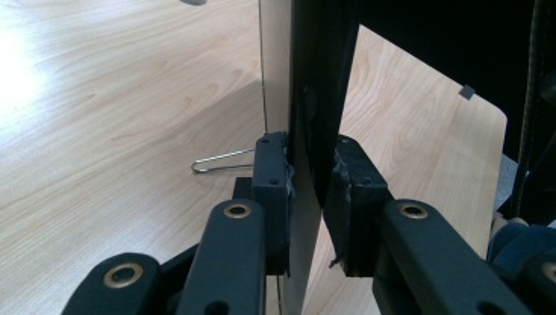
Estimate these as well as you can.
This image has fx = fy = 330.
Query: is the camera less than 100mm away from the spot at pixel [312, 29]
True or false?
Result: true
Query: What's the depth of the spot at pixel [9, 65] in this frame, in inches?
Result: ~12.3in
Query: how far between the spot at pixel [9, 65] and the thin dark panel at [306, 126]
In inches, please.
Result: ~14.3in
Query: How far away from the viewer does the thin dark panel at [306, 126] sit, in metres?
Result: ~0.084m
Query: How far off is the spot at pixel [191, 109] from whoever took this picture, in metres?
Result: ~0.351m
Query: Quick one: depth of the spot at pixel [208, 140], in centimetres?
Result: ~33.2cm
